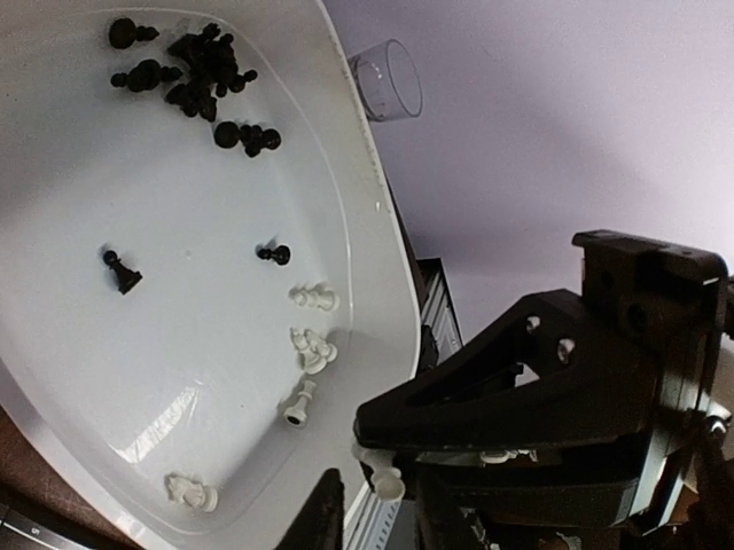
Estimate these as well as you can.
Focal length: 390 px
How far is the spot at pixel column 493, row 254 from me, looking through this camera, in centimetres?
Approximately 58.5 cm.
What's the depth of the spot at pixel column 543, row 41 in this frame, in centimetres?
Approximately 36.5 cm.
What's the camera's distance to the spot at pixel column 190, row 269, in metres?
Approximately 0.224 m.
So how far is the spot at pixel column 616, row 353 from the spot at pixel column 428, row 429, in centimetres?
Approximately 5.4 cm.
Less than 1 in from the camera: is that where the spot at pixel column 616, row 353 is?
No.
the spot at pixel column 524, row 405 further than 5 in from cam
No.
